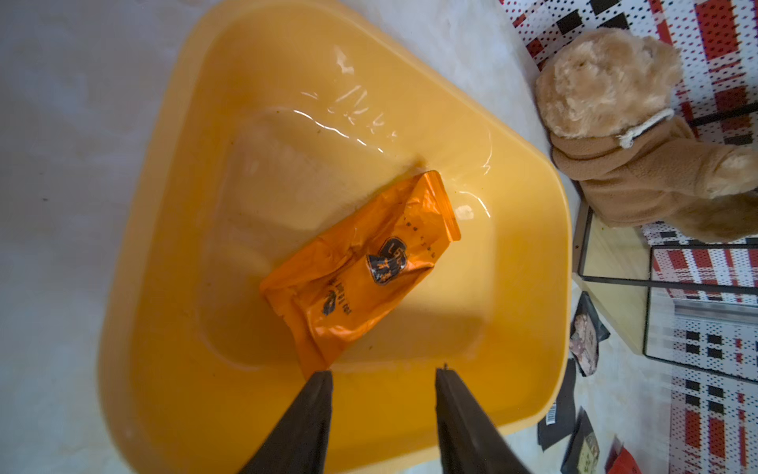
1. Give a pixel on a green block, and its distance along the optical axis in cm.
I don't see a green block.
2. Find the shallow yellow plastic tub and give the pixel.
(532, 266)
